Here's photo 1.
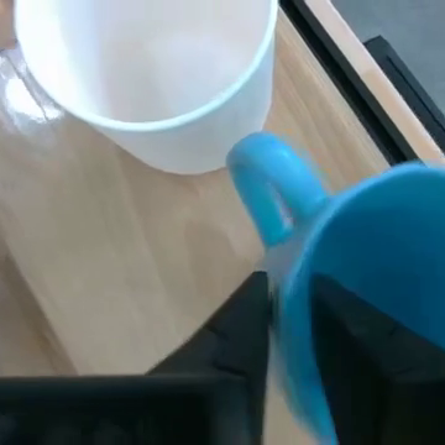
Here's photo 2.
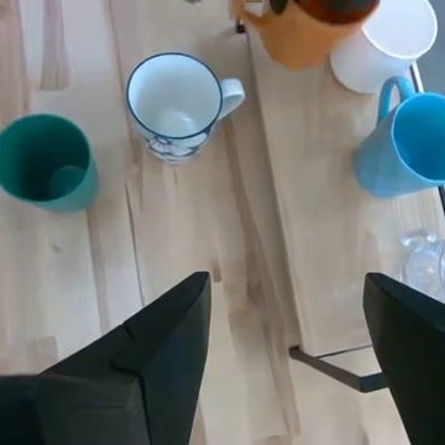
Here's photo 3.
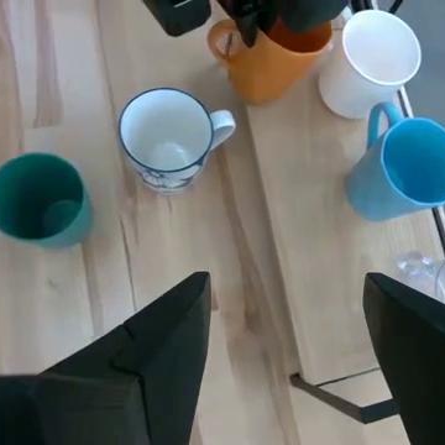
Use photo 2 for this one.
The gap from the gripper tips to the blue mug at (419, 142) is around 361mm.
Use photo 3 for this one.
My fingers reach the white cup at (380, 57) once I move 111mm right, 68mm up and 343mm forward.
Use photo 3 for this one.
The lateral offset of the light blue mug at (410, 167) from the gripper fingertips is 148mm right.
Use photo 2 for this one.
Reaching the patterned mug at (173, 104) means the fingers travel 96mm left, 24mm up and 317mm forward.
